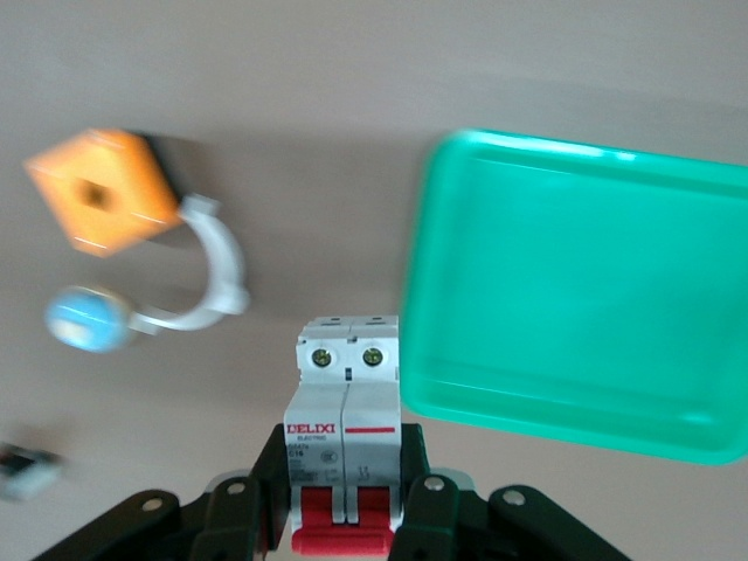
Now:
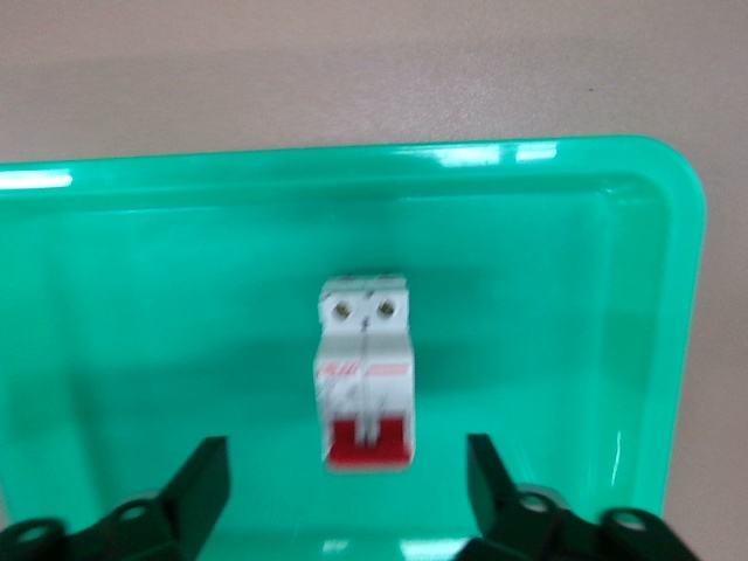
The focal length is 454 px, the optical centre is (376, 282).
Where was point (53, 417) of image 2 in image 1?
[434, 279]
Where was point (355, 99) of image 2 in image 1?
[680, 131]
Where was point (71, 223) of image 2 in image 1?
[489, 167]
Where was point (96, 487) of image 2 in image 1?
[433, 328]
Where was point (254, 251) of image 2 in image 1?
[589, 204]
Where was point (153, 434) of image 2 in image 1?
[483, 301]
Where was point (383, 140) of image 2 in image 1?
[687, 157]
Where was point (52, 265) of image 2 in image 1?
[467, 189]
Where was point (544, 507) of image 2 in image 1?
on the gripper
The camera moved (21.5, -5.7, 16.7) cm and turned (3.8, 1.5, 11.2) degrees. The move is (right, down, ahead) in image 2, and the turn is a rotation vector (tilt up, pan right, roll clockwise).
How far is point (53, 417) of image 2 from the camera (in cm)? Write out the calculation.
Same point in image 1: (434, 279)
Lens distortion: small
Corrected for the turn = (434, 279) rotated by (-3.8, -1.5, -11.2) degrees = (423, 299)
Shift in x = 423 - 53 = 370 px
Pixels from centre = 423 - 376 = 47 px
Depth = (focal length · move right - pixels from centre · move ahead) / shift = (454 · 21.5 - 47 · 16.7) / 370 = (9761 - 784.9) / 370 = 8976.1 / 370 = 24.3 cm
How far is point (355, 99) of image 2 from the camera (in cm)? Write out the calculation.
Same point in image 1: (680, 131)
Lens distortion: small
Corrected for the turn = (680, 131) rotated by (-3.8, -1.5, -11.2) degrees = (626, 113)
Shift in x = 626 - 355 = 271 px
Pixels from centre = 626 - 376 = 250 px
Depth = (focal length · move right - pixels from centre · move ahead) / shift = (454 · 21.5 - 250 · 16.7) / 271 = (9761 - 4175) / 271 = 5586 / 271 = 20.6 cm
